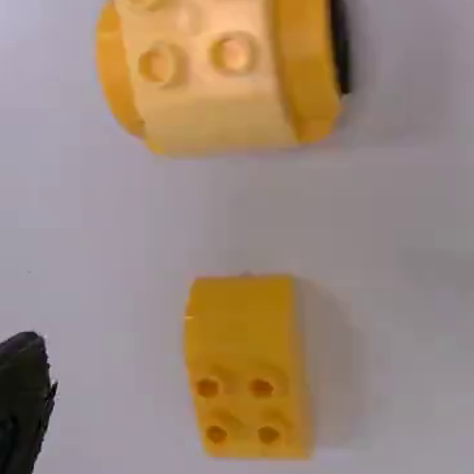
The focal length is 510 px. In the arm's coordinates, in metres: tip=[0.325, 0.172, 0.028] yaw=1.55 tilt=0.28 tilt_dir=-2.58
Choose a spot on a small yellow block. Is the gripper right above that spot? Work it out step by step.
Small yellow block: at (251, 367)
Going straight down, the gripper lands at: (327, 238)
Error right in the picture ≈ -0.019 m
Error up in the picture ≈ -0.032 m
Picture right, in the arm's axes = (cos(yaw), sin(yaw)) = (cos(1.55), sin(1.55)) = (0.021, 1.000)
Picture up, in the arm's axes = (-sin(yaw), cos(yaw)) = (-1.000, 0.021)
Move = error right · picture right + error up · picture up = -0.019 · (0.021, 1.000) + (-0.032) · (-1.000, 0.021) = (0.032, -0.020) m
Target = tip + move = (0.325, 0.172) + (0.032, -0.020) = (0.357, 0.152) m
Distance to move = √(0.032² + (-0.020)²) = 0.038 m
Lined up (within 0.02 m)? 0.038 ≥ 0.02, so no
